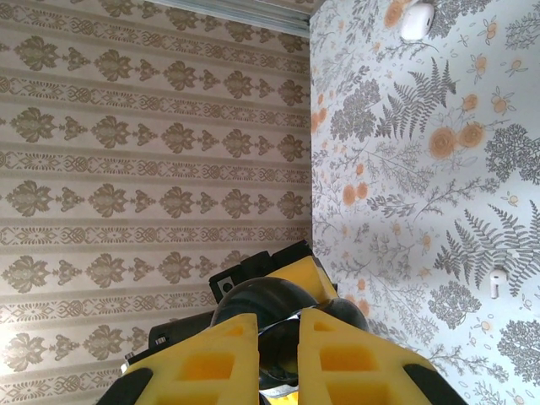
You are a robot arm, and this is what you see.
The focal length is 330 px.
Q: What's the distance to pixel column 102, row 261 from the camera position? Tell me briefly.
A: About 659 mm.
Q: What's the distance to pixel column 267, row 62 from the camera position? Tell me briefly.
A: About 816 mm.
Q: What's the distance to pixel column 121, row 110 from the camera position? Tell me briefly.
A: About 687 mm.
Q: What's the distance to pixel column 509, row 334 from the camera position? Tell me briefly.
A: About 341 mm.
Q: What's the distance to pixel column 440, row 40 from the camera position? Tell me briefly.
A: About 429 mm.
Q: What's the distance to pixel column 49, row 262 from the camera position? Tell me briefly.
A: About 624 mm.
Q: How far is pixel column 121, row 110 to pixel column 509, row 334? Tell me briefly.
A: roughly 741 mm
